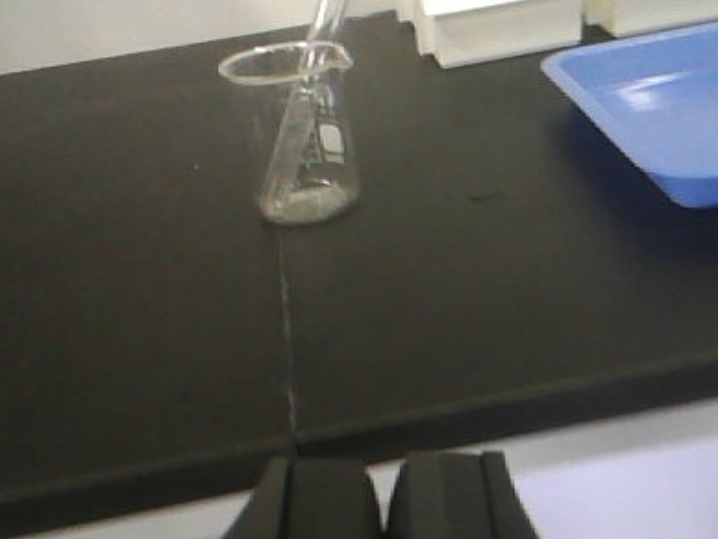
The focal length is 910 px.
extra depth of the point at (21, 252) over the point at (498, 386): 0.202 m.
extra depth of the point at (134, 195) over the point at (504, 321): 0.216 m.
extra depth of the point at (74, 239) over the point at (452, 347): 0.176 m.
the point at (119, 347) distance from viewpoint: 0.483 m.
line length the point at (21, 252) to the point at (119, 347): 0.163 m.
